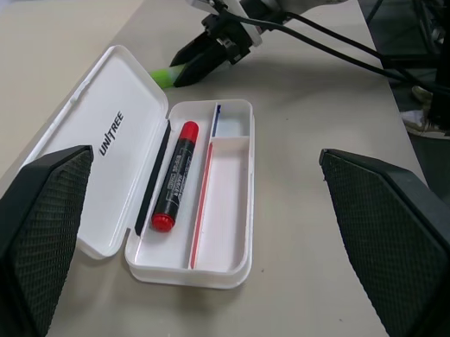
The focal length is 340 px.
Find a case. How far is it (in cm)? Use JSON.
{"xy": [114, 114], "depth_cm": 29.2}
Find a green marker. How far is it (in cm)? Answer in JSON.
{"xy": [164, 78], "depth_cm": 43.2}
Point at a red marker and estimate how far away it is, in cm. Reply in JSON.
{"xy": [166, 209], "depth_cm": 26.6}
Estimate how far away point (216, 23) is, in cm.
37.7
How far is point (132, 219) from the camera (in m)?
0.28
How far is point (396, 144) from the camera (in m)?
0.30
